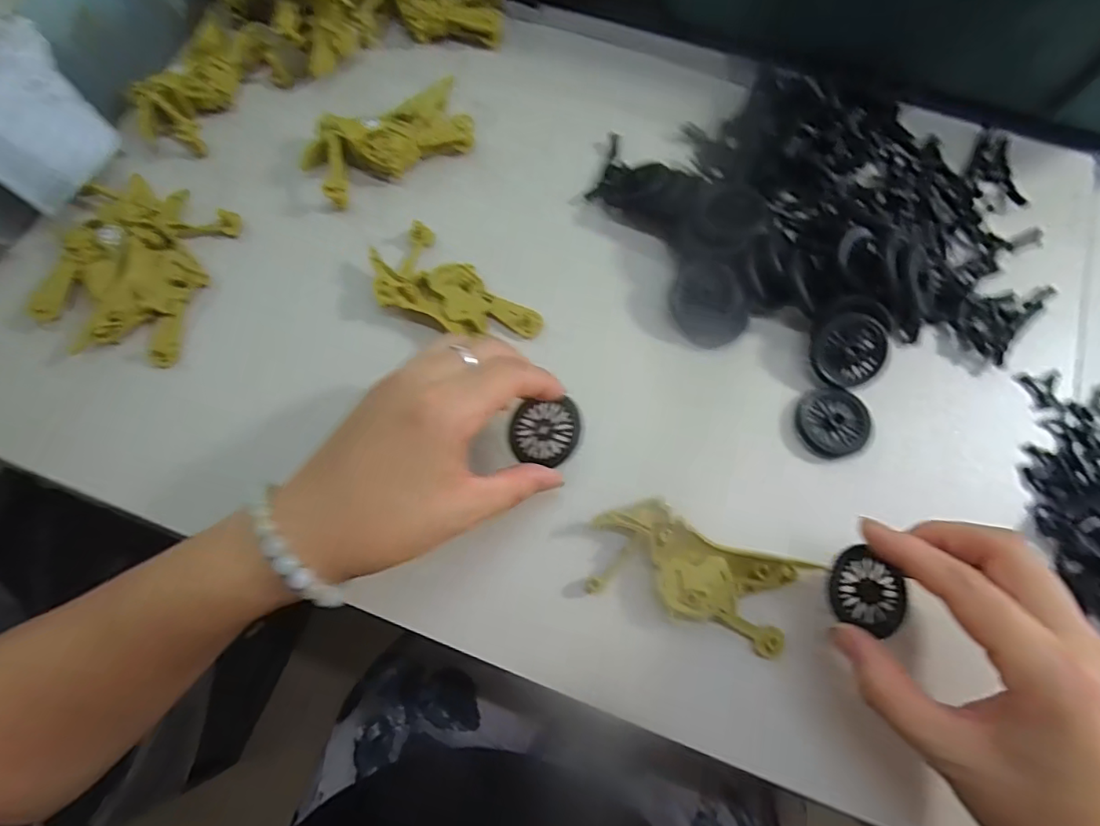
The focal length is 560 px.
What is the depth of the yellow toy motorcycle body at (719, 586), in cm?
26.5
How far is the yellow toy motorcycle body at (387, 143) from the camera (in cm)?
33.4
